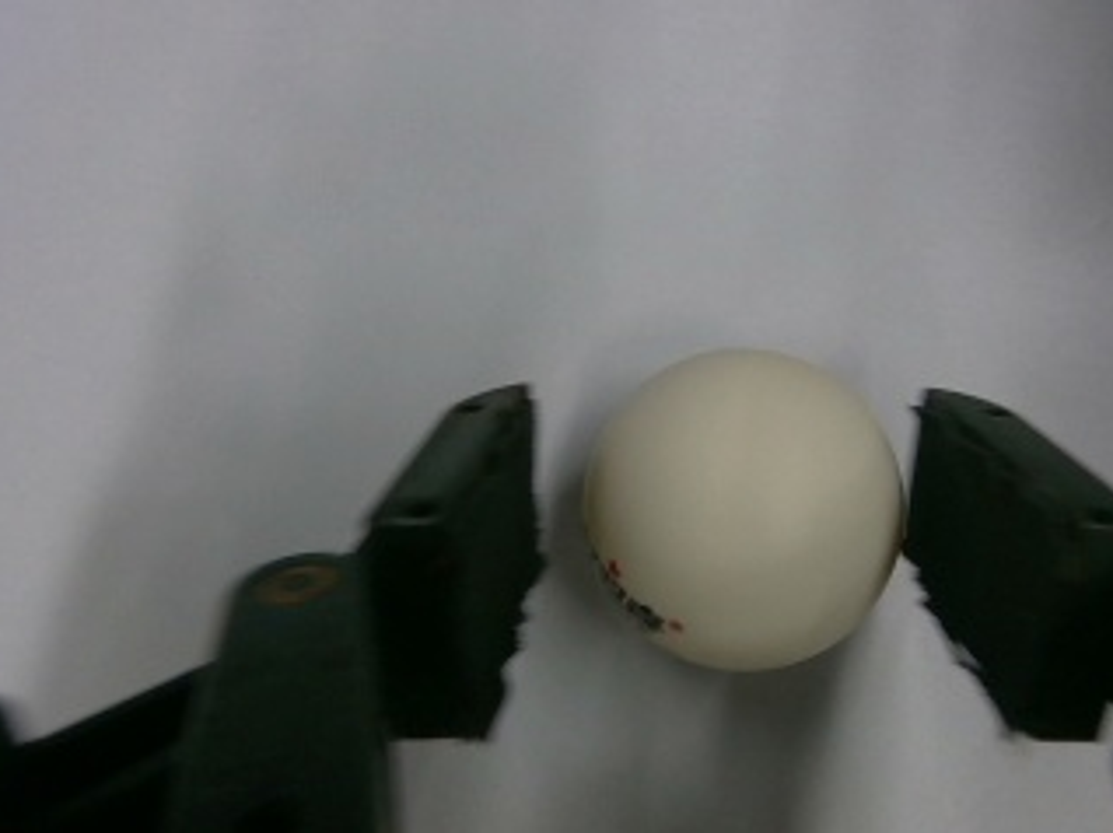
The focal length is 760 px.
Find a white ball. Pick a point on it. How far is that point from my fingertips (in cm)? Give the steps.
Where the fingertips would meet: pixel (719, 470), depth ~ 11.4 cm
White ball: pixel (743, 477), depth ~ 8.0 cm
Forward = object depth - fingertip depth = 8.0 - 11.4 = -3.4 cm
Right of the fingertips ~ 0.0 cm
Down from the fingertips ~ -0.1 cm
Distance = sqrt(forward**2 + right**2 + down**2) = sqrt((-3.4)**2 + 0.0**2 + (-0.1)**2) = 3.4 cm
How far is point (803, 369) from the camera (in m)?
0.08
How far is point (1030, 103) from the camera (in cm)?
13.2
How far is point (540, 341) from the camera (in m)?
0.12
